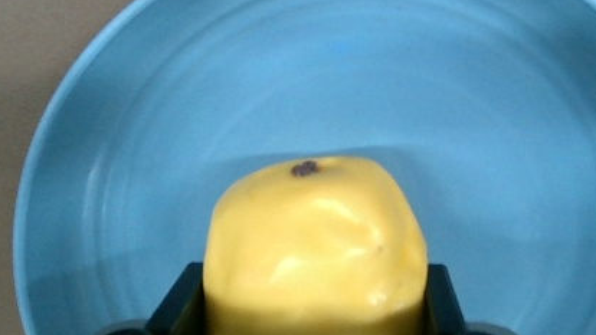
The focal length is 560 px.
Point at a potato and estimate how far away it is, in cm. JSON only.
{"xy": [317, 282], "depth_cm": 13.1}
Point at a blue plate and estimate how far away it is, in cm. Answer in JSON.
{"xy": [367, 59], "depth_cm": 16.6}
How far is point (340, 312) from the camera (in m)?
0.130
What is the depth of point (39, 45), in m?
0.167
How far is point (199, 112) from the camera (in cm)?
16.8
